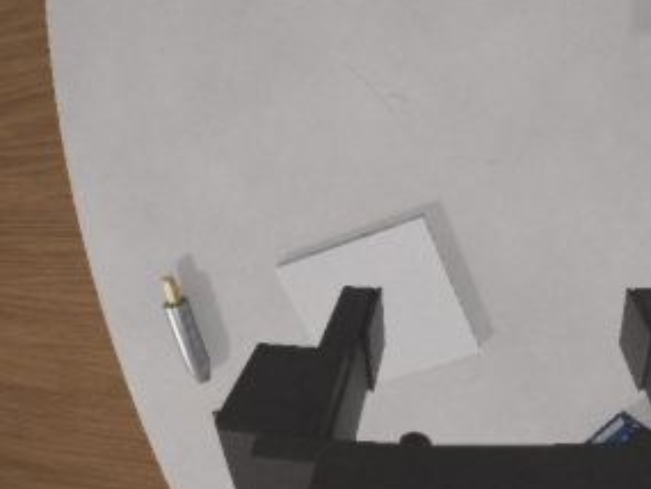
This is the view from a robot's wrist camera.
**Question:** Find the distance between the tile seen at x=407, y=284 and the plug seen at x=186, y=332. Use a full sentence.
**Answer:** Measured point to point, the tile seen at x=407, y=284 and the plug seen at x=186, y=332 are 9.3 cm apart.

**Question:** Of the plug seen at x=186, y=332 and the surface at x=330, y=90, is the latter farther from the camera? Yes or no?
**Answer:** no

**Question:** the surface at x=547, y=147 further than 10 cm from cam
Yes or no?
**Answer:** yes

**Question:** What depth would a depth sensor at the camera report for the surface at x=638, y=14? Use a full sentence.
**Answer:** The surface at x=638, y=14 lies at roughly 16.1 cm from the camera.

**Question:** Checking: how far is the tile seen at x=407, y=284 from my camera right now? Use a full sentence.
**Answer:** Looking through the camera, the tile seen at x=407, y=284 is about 21.2 cm away.

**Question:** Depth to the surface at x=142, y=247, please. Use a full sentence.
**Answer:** From the viewpoint of this photo, the surface at x=142, y=247 is 23.5 cm away.

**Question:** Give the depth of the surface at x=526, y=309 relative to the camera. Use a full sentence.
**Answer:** Seen from the camera, the surface at x=526, y=309 lies at a depth of 21.2 cm.

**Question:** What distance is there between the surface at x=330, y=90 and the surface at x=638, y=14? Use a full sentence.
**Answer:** Taking depth into account, the surface at x=330, y=90 and the surface at x=638, y=14 are 10.8 cm apart.

